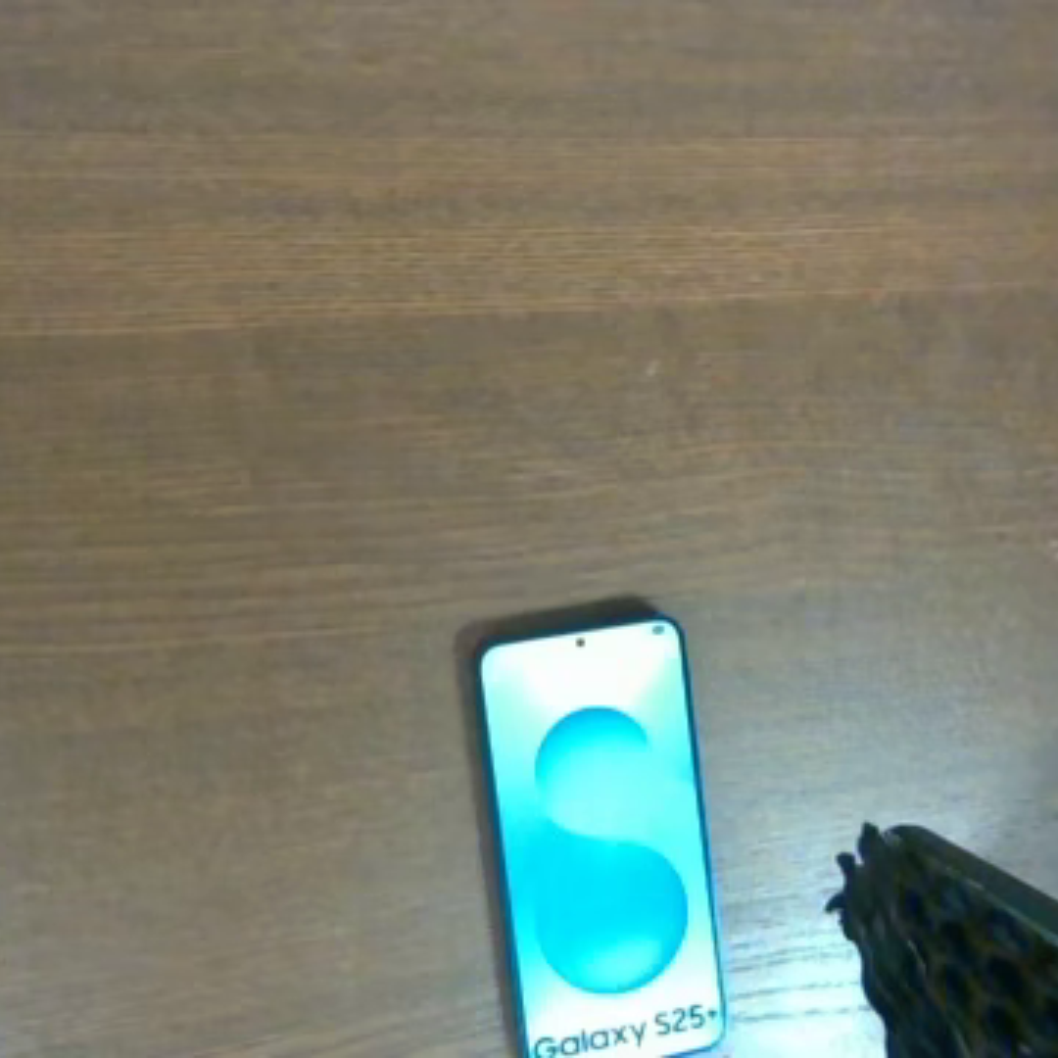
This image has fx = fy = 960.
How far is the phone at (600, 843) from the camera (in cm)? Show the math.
Real span: about 7.3 cm
Endpoints: (502, 855), (703, 832)
Span in pixels = sqrt((703 - 502)^2 + (855 - 832)^2) = 202 px
Depth = focal length * real span / span in pixels = 960 * 7.3 / 202 = 34.7 cm
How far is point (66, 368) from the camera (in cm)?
30.9
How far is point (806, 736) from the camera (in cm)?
35.4
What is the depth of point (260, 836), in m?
0.320
